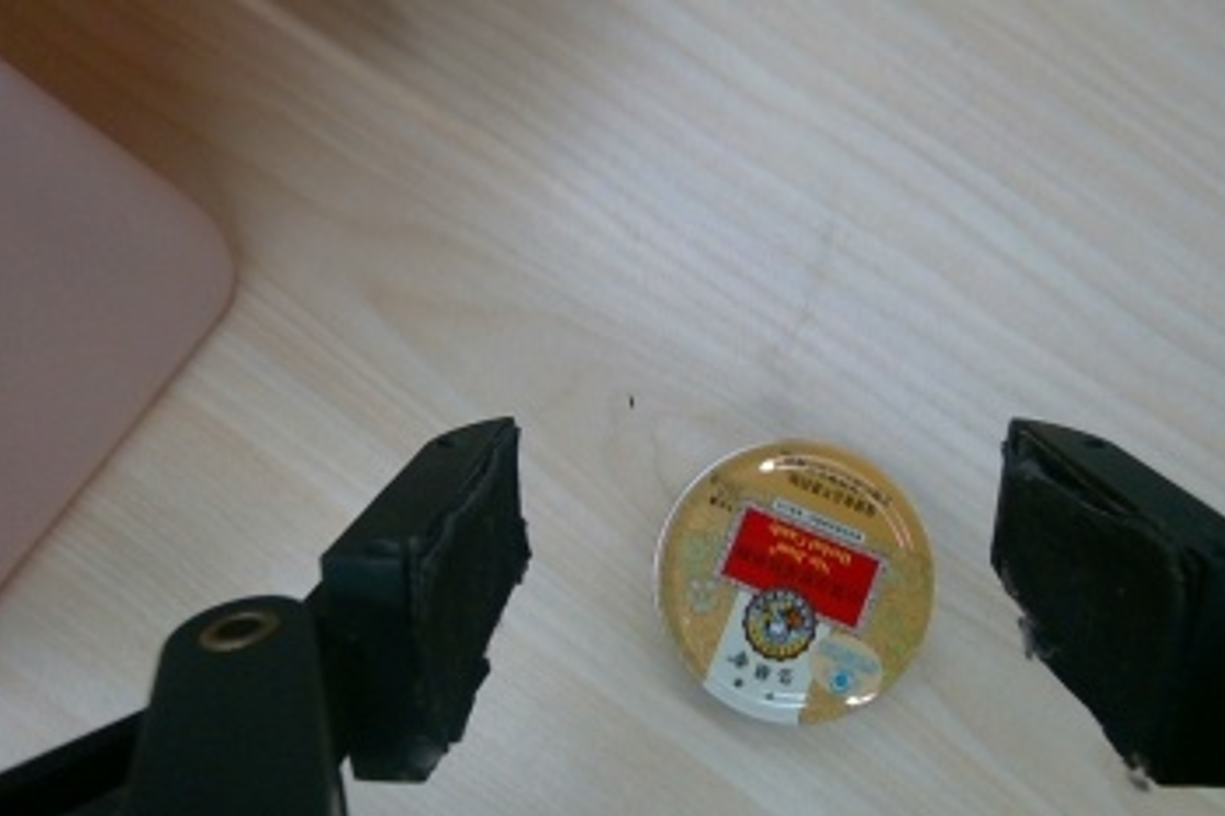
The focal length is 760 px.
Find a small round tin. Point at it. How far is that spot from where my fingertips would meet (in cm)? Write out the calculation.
Where the fingertips would meet: at (751, 463), depth ≈ 11.2 cm
Small round tin: at (796, 579), depth ≈ 18.9 cm
Forward = object depth - fingertip depth = 18.9 - 11.2 = 7.7 cm
Right of the fingertips ≈ 1.7 cm
Down from the fingertips ≈ 3.3 cm
Straight-line distance = √(forward² + right² + down²) = √(7.7² + 1.7² + 3.3²) = 8.5 cm
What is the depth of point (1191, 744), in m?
0.070
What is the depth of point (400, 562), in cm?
6.9
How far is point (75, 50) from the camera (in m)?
0.219
